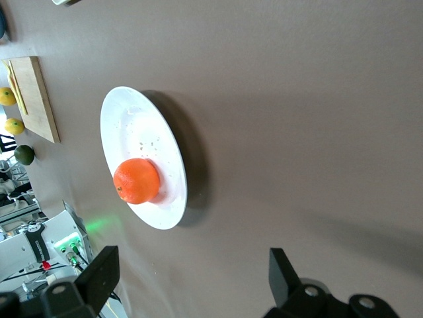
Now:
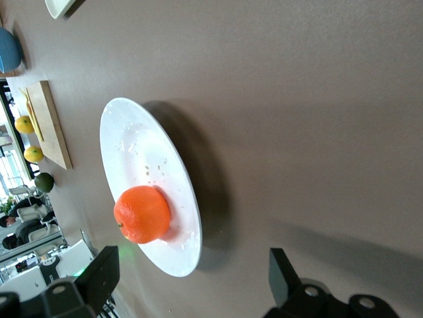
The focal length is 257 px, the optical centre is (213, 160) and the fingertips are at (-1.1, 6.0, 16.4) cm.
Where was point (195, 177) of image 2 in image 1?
[183, 152]
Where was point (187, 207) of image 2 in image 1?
[174, 176]
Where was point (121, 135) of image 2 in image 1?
[119, 116]
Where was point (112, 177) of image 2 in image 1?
[108, 150]
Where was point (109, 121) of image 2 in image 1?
[110, 104]
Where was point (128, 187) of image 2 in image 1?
[124, 159]
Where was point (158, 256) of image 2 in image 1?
[148, 214]
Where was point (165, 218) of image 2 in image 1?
[155, 184]
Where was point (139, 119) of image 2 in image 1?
[139, 104]
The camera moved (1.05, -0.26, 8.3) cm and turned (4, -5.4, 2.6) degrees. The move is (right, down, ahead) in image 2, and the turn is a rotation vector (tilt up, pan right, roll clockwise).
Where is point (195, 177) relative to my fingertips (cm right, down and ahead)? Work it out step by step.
In image 1: (183, 152)
Lens distortion: small
Without the rotation = (183, 152) rotated by (-4, 5.4, -2.6) degrees = (207, 171)
Shift in x = 207 − 195 = 12 px
Pixels from centre = 207 − 213 = -6 px
Depth = (focal length × move right − pixels from centre × move ahead) ÷ shift = (257 × 1.05 − (-6) × 8.3) ÷ 12 = (269.85 − (-49.8)) ÷ 12 = 319.65 ÷ 12 = 26.6 cm
Right of the camera = (x − centre x) × depth ÷ focal length = (195 − 213) × 26.6 ÷ 257 = -1.9 cm
Down from the camera = (y − centre y) × depth ÷ focal length = (177 − 160) × 26.6 ÷ 257 = 1.8 cm
Offset = (right, down, depth) − fingertips = (-1.9, 1.8, 26.6) − (-1.1, 6.0, 16.4) = (-0.8, -4.2, 10.2) cm
Between the fingers? no
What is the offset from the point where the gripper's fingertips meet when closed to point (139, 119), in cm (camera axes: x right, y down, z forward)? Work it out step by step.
In image 1: (139, 104)
Lens distortion: small
Without the rotation = (139, 104) rotated by (-4, 5.4, -2.6) degrees = (163, 126)
Shift in x = 163 − 139 = 24 px
Pixels from centre = 163 − 213 = -50 px
Depth = (focal length × move right − pixels from centre × move ahead) ÷ shift = (257 × 1.05 − (-50) × 8.3) ÷ 24 = (269.85 − (-415)) ÷ 24 = 684.85 ÷ 24 = 28.5 cm
Right of the camera = (x − centre x) × depth ÷ focal length = (139 − 213) × 28.5 ÷ 257 = -8.2 cm
Down from the camera = (y − centre y) × depth ÷ focal length = (119 − 160) × 28.5 ÷ 257 = -4.5 cm
Offset = (right, down, depth) − fingertips = (-8.2, -4.5, 28.5) − (-1.1, 6.0, 16.4) = (-7.1, -10.5, 12.1) cm
Between the fingers? no
